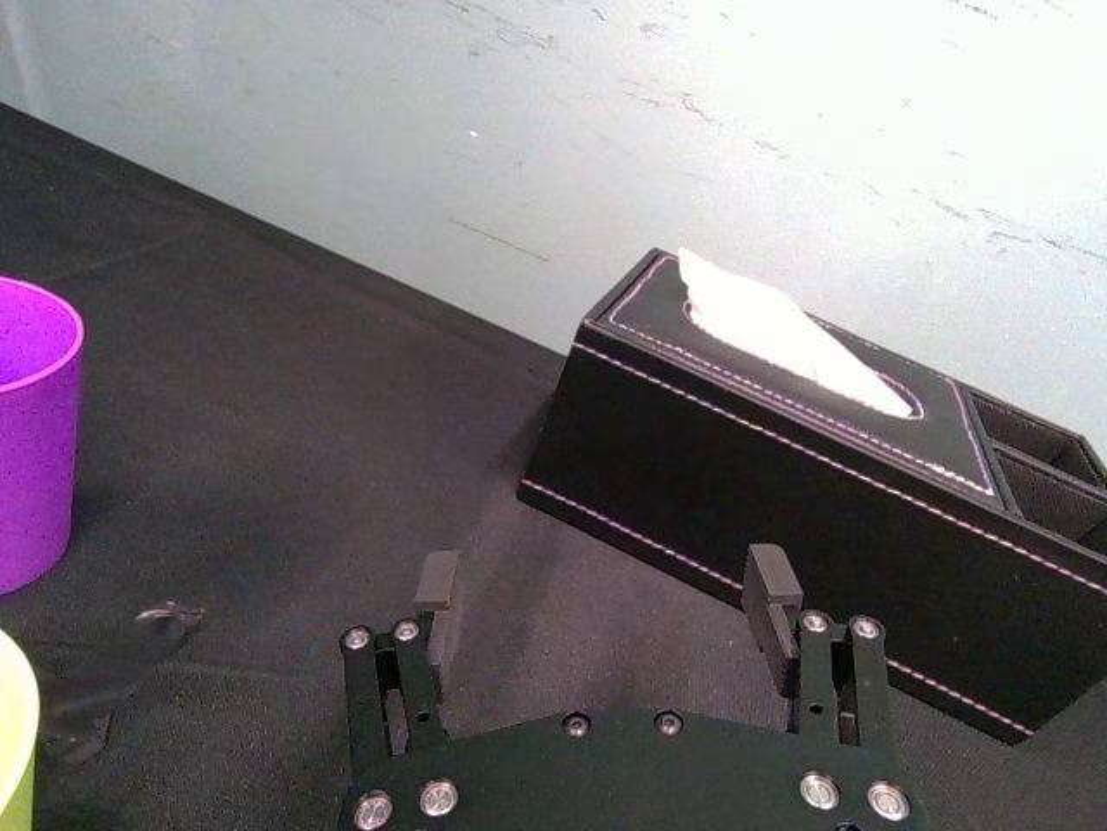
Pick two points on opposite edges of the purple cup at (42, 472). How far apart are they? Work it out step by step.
Physical size ~ 8.9 cm
Endpoints: (42, 288), (42, 575)
Size in the image = 575 - 288 = 287 px
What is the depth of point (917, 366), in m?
0.345
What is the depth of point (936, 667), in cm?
27.8
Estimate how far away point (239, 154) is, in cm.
75.8
